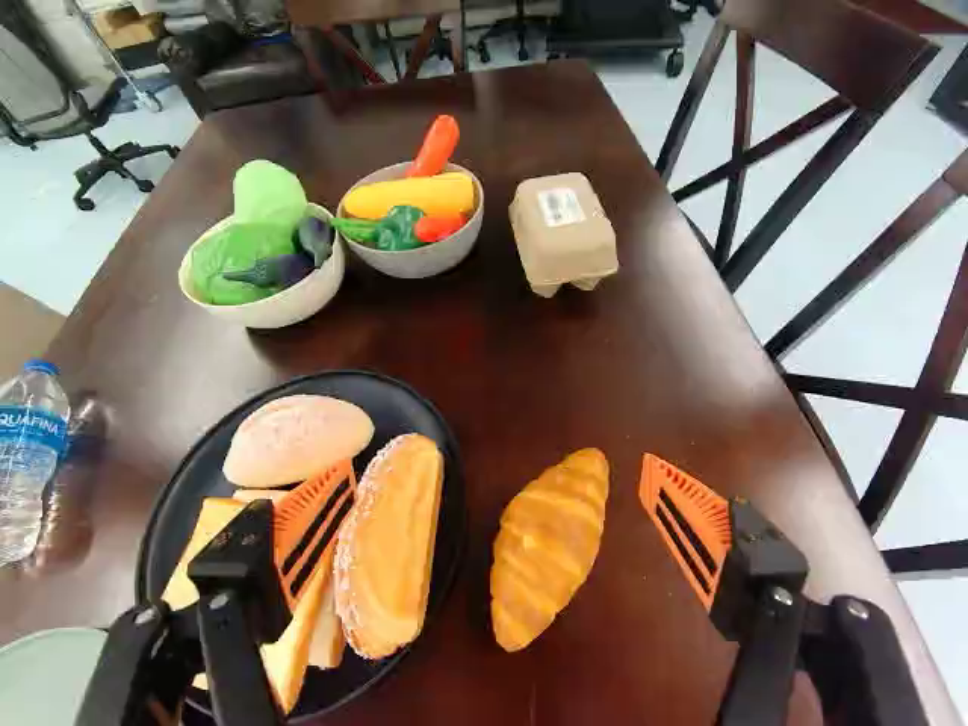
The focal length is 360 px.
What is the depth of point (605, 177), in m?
0.51
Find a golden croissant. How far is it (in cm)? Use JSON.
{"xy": [548, 548], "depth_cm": 23.0}
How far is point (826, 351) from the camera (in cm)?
110.2
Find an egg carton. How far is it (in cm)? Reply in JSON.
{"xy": [563, 232], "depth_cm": 35.6}
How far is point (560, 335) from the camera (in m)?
0.37
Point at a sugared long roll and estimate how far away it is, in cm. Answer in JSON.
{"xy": [390, 548], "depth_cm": 22.3}
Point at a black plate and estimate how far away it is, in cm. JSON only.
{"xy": [168, 531], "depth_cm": 28.5}
